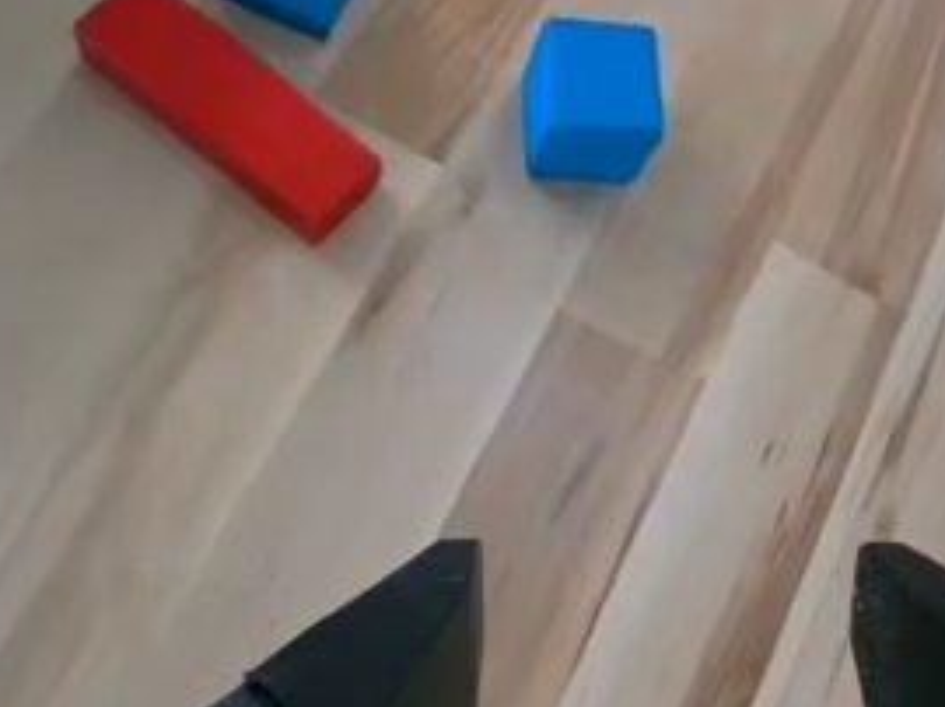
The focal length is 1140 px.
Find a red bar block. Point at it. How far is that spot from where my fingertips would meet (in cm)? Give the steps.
Where the fingertips would meet: at (690, 601), depth: about 11.0 cm
Red bar block: at (162, 47), depth: about 27.0 cm
Forward = object depth - fingertip depth = 27.0 - 11.0 = 16.0 cm
Right of the fingertips: about -11.1 cm
Down from the fingertips: about -10.4 cm
Distance = sqrt(forward^2 + right^2 + down^2) = sqrt(16.0^2 + (-11.1)^2 + (-10.4)^2) = 22.1 cm
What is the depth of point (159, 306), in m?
0.268
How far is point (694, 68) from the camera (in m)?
0.322
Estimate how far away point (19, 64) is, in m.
0.275
